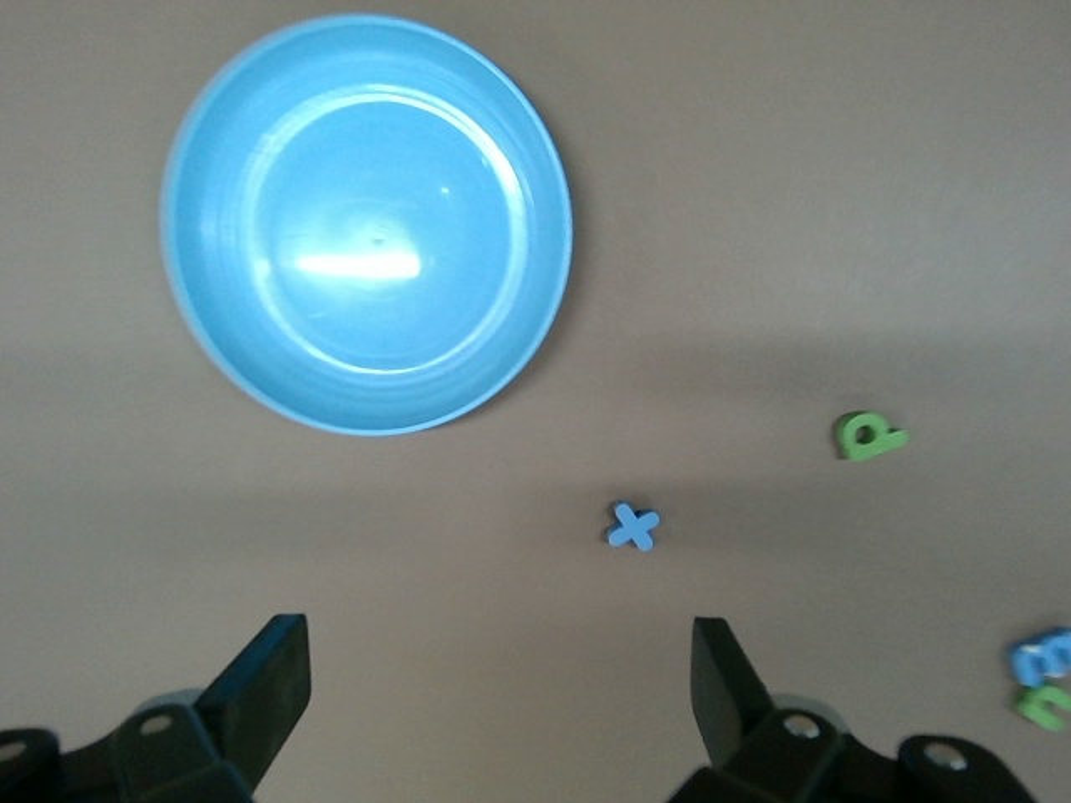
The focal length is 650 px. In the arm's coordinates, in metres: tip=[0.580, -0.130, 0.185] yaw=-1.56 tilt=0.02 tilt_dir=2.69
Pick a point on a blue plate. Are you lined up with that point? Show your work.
Blue plate: at (365, 213)
Where the gripper would land: (525, 486)
Offset right in the image ≈ -0.078 m
Offset up in the image ≈ 0.146 m
Image right, in the arm's axes = (cos(yaw), sin(yaw)) = (cos(-1.56), sin(-1.56)) = (0.011, -1.000)
Image up, in the arm's axes = (-sin(yaw), cos(yaw)) = (1.000, 0.011)
Move = offset right · image right + offset up · image up = -0.078 · (0.011, -1.000) + 0.146 · (1.000, 0.011) = (0.145, 0.080) m
New position = tip + move = (0.580, -0.130) + (0.145, 0.080) = (0.725, -0.050) m
Length of the move = √(0.145² + 0.080²) = 0.166 m
Lined up (within 0.02 m)? 0.166 ≥ 0.02, so no
